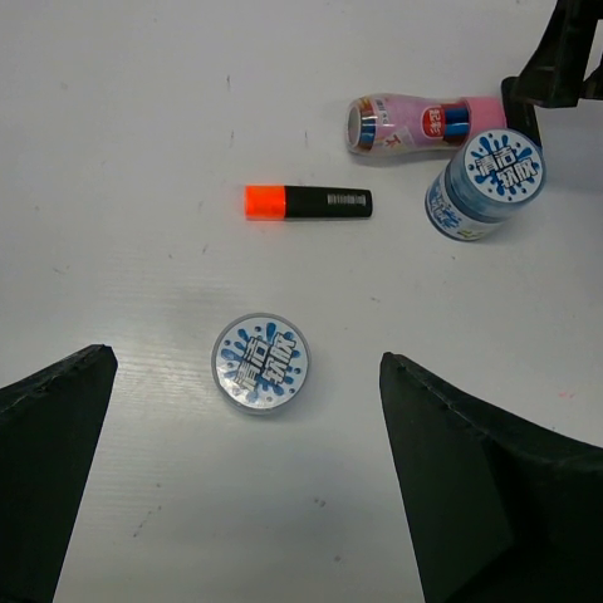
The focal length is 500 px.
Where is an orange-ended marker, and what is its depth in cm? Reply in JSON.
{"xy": [268, 201], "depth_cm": 39.3}
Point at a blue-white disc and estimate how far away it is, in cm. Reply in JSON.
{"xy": [259, 361], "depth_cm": 31.1}
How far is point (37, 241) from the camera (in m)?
0.391
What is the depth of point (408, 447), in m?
0.119
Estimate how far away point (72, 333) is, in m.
0.376
